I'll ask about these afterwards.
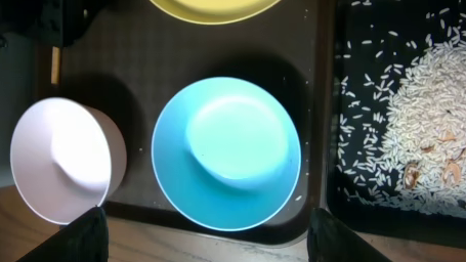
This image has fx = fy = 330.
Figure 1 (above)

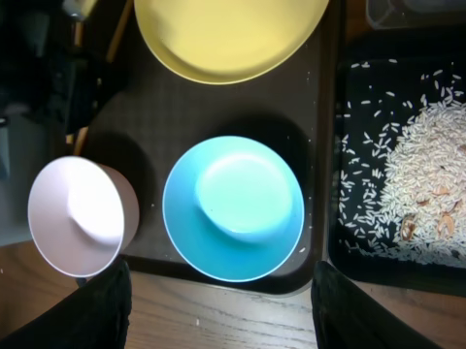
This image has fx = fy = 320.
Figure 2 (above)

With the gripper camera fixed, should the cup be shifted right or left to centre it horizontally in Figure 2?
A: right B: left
A
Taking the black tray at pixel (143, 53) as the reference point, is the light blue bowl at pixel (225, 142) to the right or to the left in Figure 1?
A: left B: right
B
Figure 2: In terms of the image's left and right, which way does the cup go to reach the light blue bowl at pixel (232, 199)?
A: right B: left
A
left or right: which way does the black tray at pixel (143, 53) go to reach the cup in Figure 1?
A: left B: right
A
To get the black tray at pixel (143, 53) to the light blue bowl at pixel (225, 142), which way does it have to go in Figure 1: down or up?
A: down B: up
A
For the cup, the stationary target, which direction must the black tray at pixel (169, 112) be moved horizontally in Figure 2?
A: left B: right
A
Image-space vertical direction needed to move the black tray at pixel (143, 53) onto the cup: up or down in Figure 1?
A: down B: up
A
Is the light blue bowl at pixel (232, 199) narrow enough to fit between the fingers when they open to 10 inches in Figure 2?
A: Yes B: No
A
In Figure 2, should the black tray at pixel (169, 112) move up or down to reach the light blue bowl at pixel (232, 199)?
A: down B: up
A
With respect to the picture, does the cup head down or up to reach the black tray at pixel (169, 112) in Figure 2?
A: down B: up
B
